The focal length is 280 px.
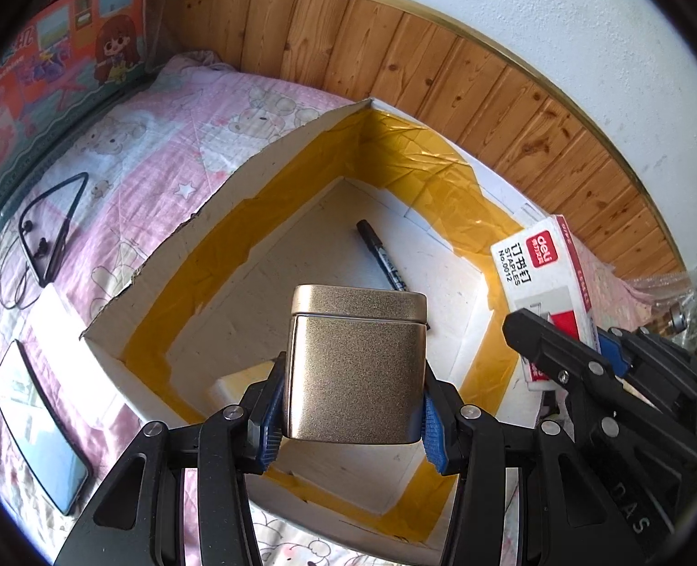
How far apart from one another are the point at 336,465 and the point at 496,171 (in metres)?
0.55

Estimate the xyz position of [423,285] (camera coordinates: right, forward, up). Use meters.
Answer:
(0.079, 0.293, -0.003)

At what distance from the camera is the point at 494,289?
11.12 inches

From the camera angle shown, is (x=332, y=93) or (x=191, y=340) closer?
(x=191, y=340)

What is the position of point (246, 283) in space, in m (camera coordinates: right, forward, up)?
(-0.091, 0.240, 0.000)

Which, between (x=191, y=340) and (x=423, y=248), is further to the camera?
(x=423, y=248)

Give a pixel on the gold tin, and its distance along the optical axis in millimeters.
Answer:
(355, 367), 89 millimeters

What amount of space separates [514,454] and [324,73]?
0.56 m

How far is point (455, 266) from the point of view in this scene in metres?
0.32

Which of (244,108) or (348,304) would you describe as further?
(244,108)

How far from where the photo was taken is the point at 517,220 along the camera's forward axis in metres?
0.25

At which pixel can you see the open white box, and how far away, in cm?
[272,166], 17.9 cm

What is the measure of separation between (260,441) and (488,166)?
57.0 centimetres

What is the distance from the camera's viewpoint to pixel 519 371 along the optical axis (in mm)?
165

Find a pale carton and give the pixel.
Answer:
[244,380]

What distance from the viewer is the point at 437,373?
0.830ft

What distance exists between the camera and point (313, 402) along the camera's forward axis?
0.280ft

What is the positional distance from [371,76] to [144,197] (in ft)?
1.32

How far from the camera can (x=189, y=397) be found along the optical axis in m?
0.18

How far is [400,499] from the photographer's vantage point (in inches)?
7.03
